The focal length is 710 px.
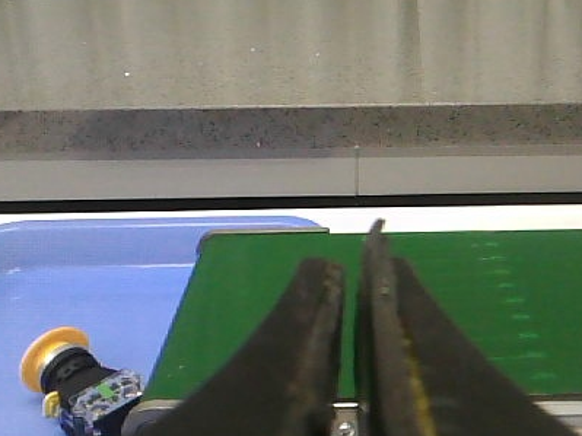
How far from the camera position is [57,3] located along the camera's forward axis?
107.9 centimetres

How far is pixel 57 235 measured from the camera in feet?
1.82

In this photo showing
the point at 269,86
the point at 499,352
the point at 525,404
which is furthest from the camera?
the point at 269,86

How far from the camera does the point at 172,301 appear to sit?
50.7 cm

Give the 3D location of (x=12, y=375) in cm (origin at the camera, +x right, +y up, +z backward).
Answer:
(-16.0, -8.9, -44.7)

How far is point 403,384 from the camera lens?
0.08m

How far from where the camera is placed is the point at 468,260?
40.9cm

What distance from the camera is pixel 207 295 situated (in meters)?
0.40

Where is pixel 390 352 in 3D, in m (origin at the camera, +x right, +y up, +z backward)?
(0.012, -0.016, -0.087)

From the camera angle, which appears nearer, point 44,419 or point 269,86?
point 44,419

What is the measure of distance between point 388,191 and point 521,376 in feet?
1.09

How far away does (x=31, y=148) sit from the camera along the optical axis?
0.63 m

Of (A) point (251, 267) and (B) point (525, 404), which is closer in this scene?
(B) point (525, 404)

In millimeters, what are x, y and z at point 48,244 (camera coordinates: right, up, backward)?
(-178, -18, -556)

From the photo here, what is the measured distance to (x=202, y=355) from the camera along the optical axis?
0.35 metres

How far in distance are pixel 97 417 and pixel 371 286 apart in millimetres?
296

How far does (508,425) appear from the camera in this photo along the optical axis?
0.230ft

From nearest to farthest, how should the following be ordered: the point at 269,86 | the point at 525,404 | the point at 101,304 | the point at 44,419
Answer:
the point at 525,404 → the point at 44,419 → the point at 101,304 → the point at 269,86

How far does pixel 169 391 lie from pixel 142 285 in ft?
0.70

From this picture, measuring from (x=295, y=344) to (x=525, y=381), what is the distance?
254mm

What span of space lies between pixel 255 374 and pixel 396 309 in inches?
0.93

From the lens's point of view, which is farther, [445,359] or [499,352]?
[499,352]

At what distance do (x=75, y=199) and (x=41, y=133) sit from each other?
0.07 meters
